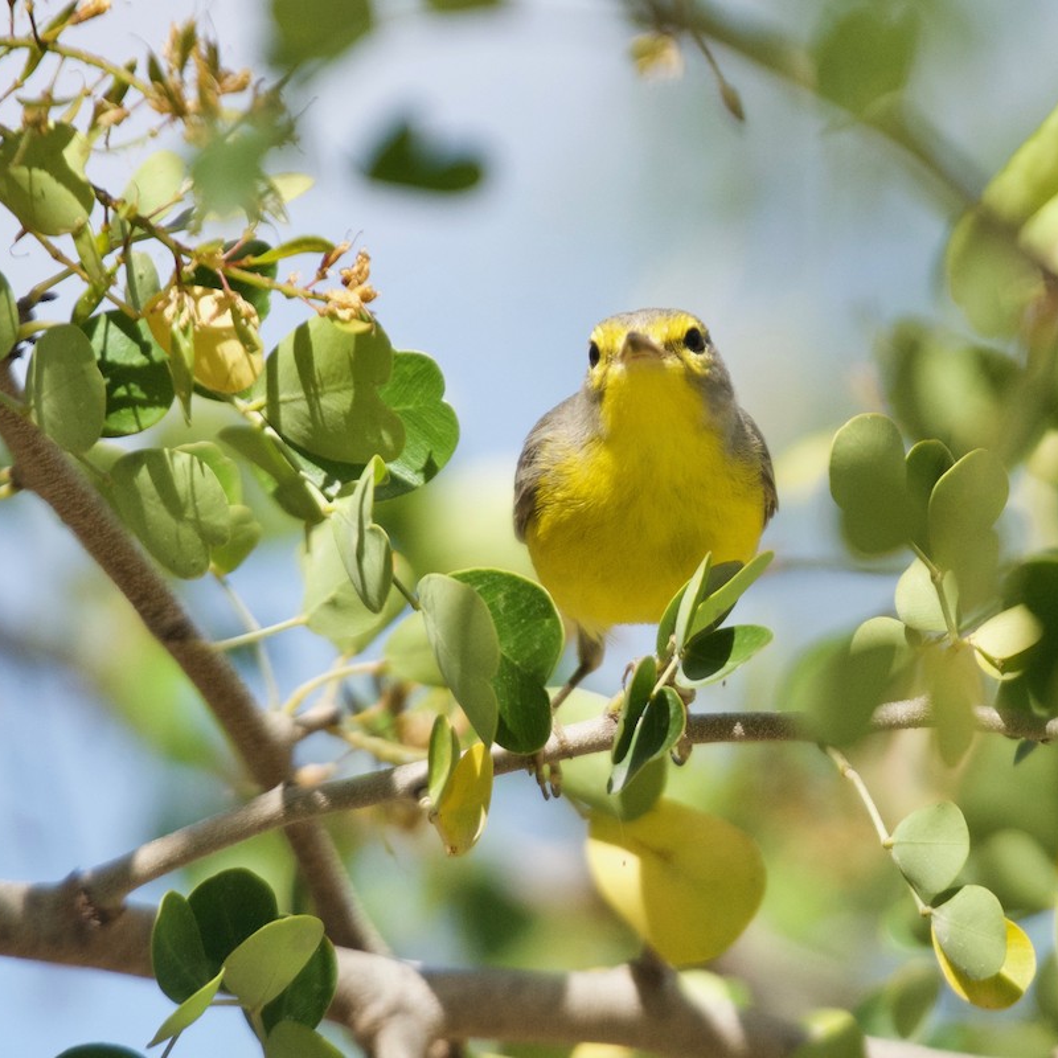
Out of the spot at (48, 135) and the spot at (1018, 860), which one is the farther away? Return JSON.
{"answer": "spot at (1018, 860)"}

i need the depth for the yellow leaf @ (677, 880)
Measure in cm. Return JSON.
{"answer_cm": 41.3}

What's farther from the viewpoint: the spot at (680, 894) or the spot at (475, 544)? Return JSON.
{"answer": "spot at (475, 544)"}

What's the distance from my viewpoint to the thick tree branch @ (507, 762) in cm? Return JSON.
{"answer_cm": 36.4}

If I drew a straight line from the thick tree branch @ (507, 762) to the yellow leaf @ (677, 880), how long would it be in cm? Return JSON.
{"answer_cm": 6.3}

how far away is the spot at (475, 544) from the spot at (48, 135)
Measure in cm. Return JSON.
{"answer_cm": 18.2}

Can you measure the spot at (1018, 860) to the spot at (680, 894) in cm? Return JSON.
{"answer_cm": 6.4}

